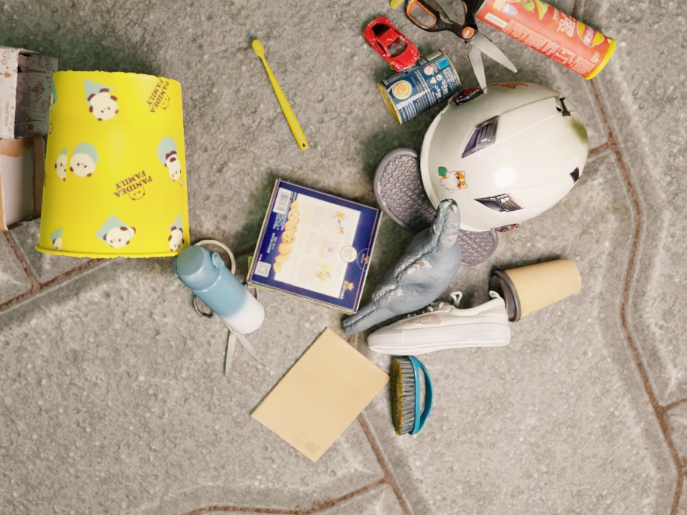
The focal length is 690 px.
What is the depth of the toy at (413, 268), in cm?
109.1
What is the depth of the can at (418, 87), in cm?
109.1
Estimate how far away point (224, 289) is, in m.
1.034
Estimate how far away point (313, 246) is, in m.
1.096
